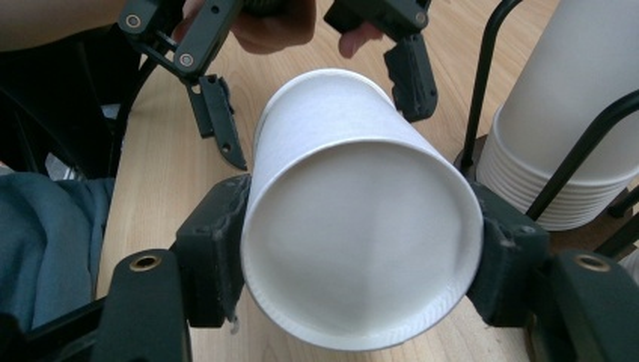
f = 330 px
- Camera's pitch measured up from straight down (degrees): 38
